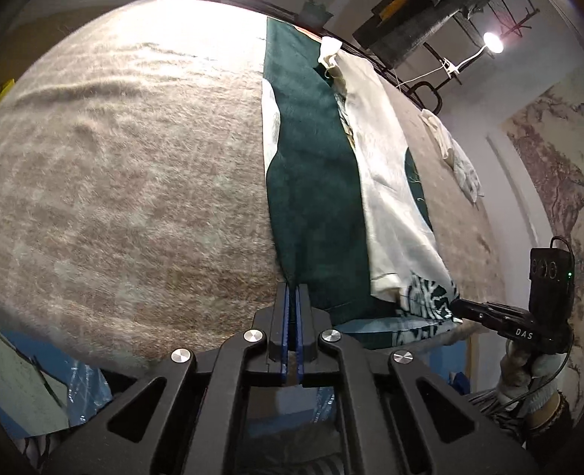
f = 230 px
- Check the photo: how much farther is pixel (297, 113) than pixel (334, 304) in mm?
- 55mm
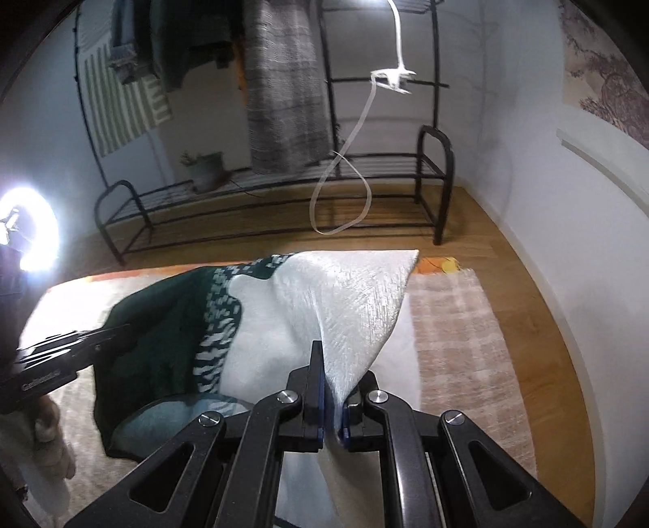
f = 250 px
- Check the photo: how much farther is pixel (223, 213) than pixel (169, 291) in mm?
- 945mm
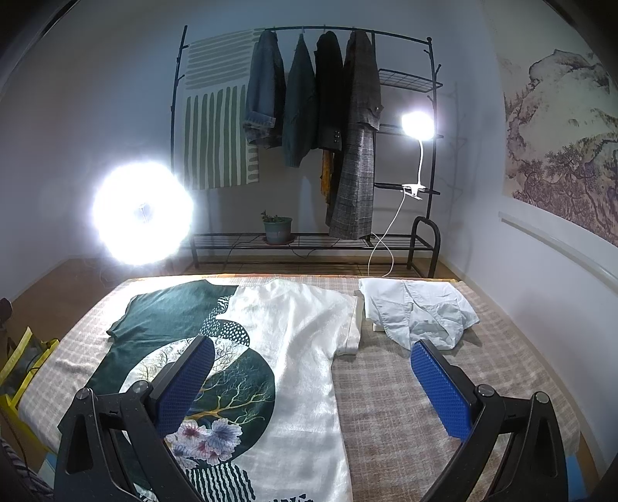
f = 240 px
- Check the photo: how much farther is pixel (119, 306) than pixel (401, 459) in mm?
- 311mm
